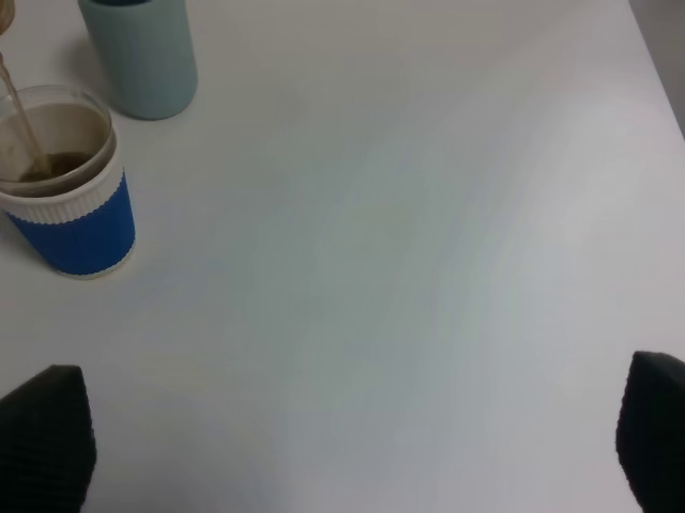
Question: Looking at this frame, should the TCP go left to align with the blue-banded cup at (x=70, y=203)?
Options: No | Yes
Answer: Yes

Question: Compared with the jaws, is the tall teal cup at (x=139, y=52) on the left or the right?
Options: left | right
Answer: left

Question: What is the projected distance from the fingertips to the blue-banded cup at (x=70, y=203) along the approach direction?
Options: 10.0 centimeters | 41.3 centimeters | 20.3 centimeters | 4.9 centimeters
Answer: 20.3 centimeters

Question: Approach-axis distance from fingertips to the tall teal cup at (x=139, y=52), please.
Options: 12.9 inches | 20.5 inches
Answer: 12.9 inches

